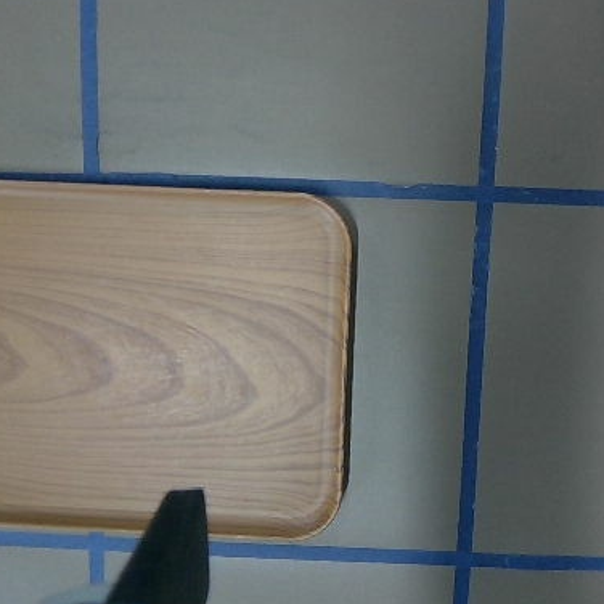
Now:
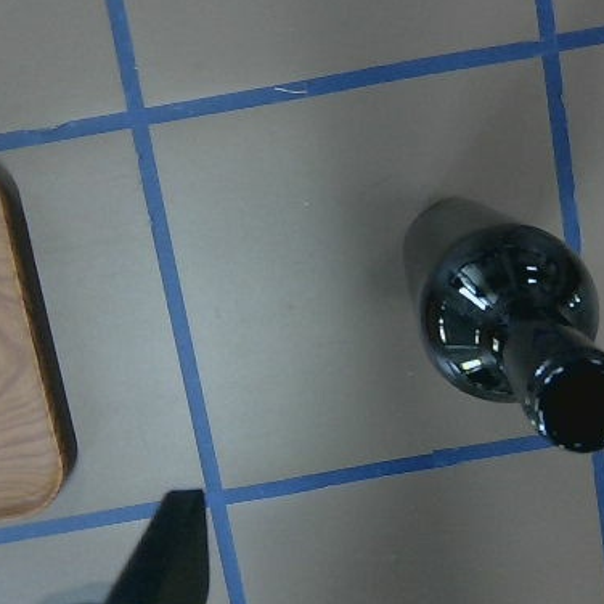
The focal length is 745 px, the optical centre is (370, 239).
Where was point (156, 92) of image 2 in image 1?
[509, 174]
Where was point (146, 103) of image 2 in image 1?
[497, 182]
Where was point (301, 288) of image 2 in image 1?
[594, 381]
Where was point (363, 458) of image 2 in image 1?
out of view
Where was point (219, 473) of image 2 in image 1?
[472, 536]
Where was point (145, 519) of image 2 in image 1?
[392, 564]
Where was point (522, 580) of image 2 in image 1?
out of view
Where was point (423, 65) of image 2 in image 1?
out of view
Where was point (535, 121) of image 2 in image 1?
out of view
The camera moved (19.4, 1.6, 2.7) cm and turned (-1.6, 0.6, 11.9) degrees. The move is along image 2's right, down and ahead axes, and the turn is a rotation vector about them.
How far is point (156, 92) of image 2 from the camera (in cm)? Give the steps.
Same point in image 1: (509, 174)
Lens distortion: small
Corrected for the turn = (509, 174) rotated by (1.6, -0.6, -11.9) degrees = (483, 127)
Parallax in x = 483 − 156 = 327 px
Pixels from centre = 483 − 370 = 113 px
Depth = (focal length × move right − pixels from centre × move ahead) ÷ parallax = (745 × 19.4 − 113 × 2.7) ÷ 327 = (14453 − 305.1) ÷ 327 = 14147.9 ÷ 327 = 43.3 cm
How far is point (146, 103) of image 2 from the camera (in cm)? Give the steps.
Same point in image 1: (497, 182)
Lens distortion: small
Corrected for the turn = (497, 182) rotated by (1.6, -0.6, -11.9) degrees = (473, 137)
Parallax in x = 473 − 146 = 327 px
Pixels from centre = 473 − 370 = 103 px
Depth = (focal length × move right − pixels from centre × move ahead) ÷ parallax = (745 × 19.4 − 103 × 2.7) ÷ 327 = (14453 − 278.1) ÷ 327 = 14174.9 ÷ 327 = 43.3 cm
